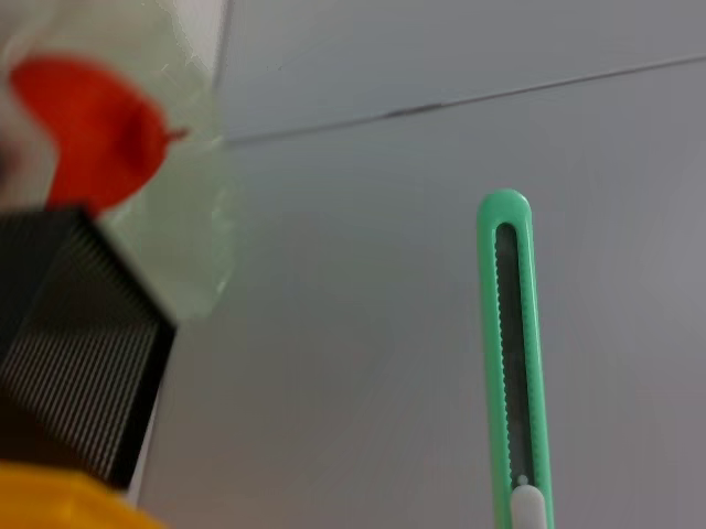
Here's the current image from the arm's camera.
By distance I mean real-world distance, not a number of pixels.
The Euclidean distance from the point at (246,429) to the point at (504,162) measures 26.6 centimeters.
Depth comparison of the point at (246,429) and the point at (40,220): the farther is the point at (246,429).
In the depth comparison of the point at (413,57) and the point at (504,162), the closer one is the point at (504,162).
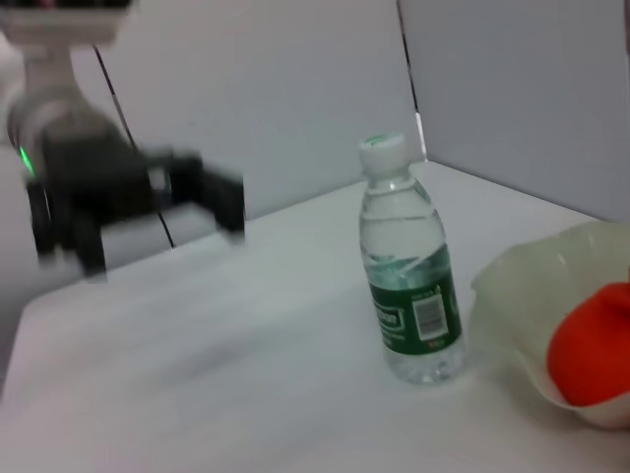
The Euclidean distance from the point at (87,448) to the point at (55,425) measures 5.8 centimeters.
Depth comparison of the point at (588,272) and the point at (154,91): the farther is the point at (154,91).
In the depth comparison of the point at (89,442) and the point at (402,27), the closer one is the point at (89,442).
